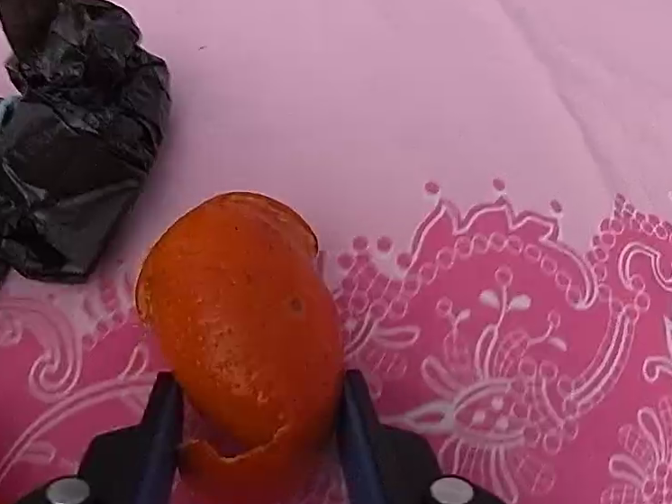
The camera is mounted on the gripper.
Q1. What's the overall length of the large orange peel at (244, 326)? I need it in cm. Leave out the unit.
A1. 6.5

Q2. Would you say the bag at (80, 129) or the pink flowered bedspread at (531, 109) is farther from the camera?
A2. pink flowered bedspread

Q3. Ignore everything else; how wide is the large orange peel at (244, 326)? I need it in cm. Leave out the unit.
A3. 3.7

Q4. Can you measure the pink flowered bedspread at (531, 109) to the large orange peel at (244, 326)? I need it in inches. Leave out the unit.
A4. 4.9

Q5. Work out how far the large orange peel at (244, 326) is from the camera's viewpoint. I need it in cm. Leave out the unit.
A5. 10.6

